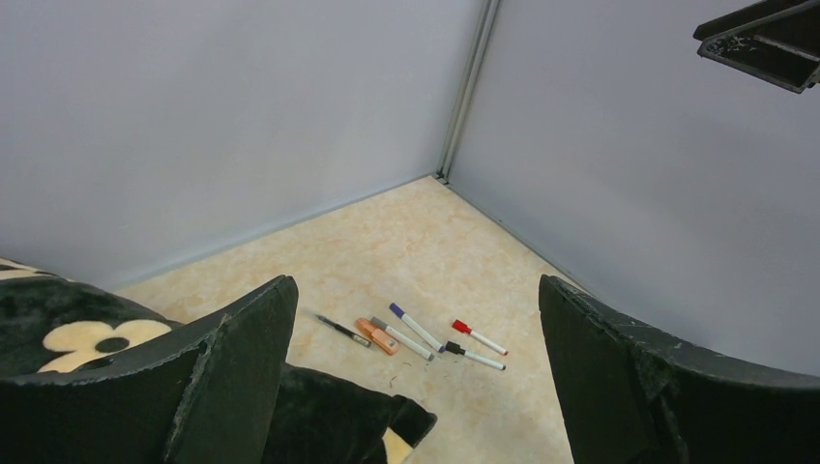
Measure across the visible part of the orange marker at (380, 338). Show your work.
Actual span ≈ 8.4 cm
Edge pixels: (357, 320), (397, 351)
Apparent span = √((397 - 357)² + (351 - 320)²) = 51 px
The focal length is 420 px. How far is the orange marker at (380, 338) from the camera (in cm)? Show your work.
Distance from the camera = focal length × actual span / apparent span = 420 × 8.4 / 51 = 69.2 cm
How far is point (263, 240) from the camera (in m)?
0.809
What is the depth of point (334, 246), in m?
0.836
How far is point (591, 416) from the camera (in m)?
0.104
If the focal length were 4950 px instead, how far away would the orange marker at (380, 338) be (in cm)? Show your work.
Distance from the camera = focal length × actual span / apparent span = 4950 × 8.4 / 51 = 815.3 cm
